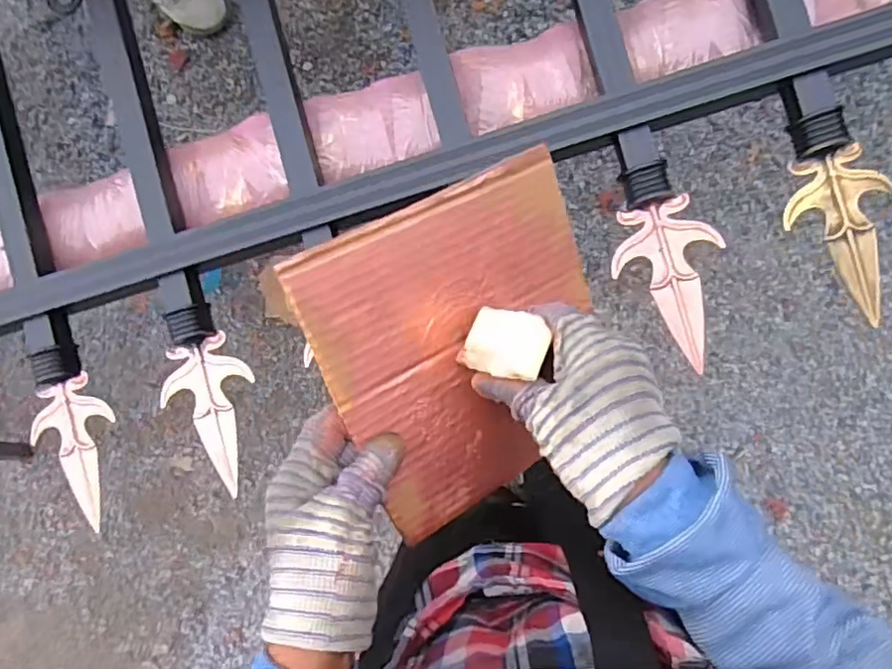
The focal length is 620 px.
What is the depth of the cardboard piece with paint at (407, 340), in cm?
36.6
